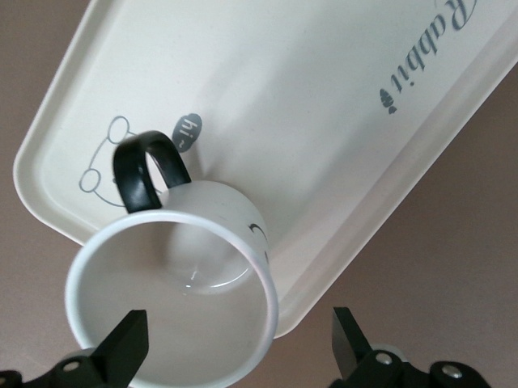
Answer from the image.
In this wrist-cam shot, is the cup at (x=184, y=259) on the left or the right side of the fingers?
left

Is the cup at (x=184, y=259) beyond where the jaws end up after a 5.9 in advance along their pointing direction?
no

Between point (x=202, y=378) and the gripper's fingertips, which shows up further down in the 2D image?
point (x=202, y=378)

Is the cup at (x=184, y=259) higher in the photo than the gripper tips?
yes

